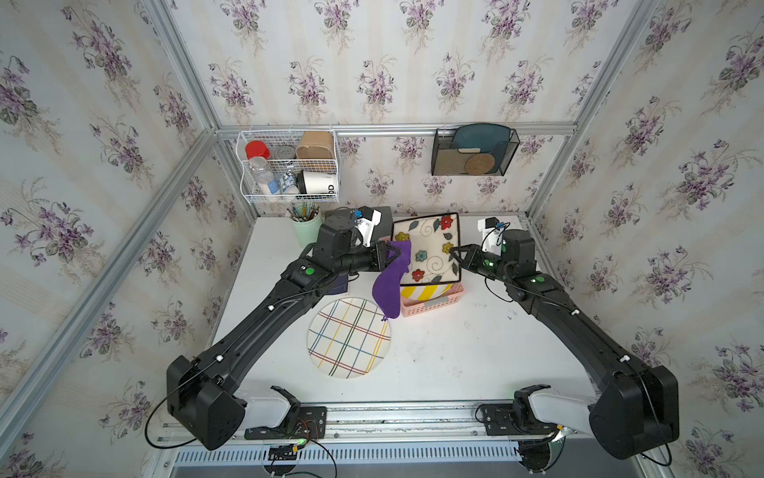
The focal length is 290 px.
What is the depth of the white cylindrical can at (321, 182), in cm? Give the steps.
Endpoints: (304, 182), (338, 182)
Actual span ≈ 11.2 cm
Span in the image = 338 - 304 = 34 px
Distance = focal length · actual span / span in the image = 290 · 11.2 / 34 = 95.5 cm
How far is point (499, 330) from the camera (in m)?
0.910
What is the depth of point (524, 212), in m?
1.279
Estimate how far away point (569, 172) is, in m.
1.042
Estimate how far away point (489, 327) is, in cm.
91.5
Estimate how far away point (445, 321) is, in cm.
93.1
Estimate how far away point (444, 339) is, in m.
0.899
